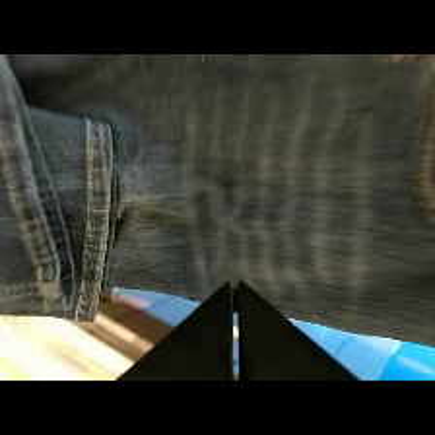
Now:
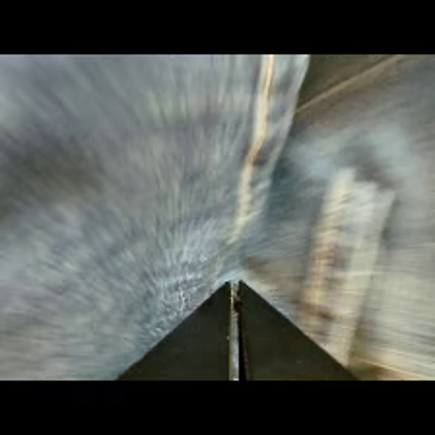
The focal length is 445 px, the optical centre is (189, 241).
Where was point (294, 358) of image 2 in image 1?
on the gripper
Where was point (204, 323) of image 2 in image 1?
on the gripper
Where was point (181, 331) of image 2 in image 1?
on the gripper
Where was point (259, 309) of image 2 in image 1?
on the gripper
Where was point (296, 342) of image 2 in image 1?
on the gripper
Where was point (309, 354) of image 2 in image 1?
on the gripper
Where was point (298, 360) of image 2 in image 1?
on the gripper
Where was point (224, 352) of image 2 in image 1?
on the gripper
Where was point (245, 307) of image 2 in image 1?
on the gripper
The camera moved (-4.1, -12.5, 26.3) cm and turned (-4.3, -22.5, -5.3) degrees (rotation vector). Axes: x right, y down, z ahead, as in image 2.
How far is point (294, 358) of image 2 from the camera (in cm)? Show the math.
Same point in image 1: it moves with the camera, so can't triangulate
Depth ≈ 10.6 cm
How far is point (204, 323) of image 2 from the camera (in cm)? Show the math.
Same point in image 1: it moves with the camera, so can't triangulate
Depth ≈ 12.5 cm
